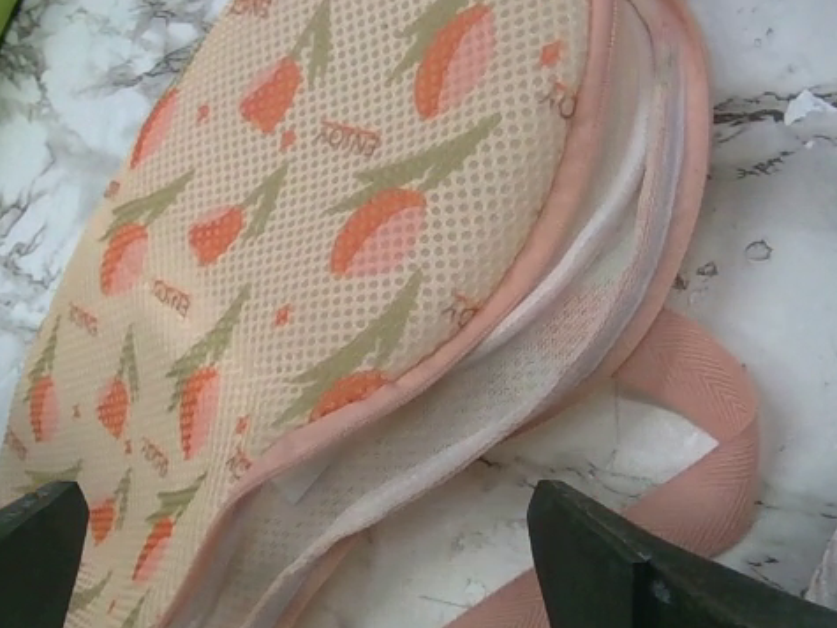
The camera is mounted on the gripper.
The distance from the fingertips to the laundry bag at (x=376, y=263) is 2.9 inches.
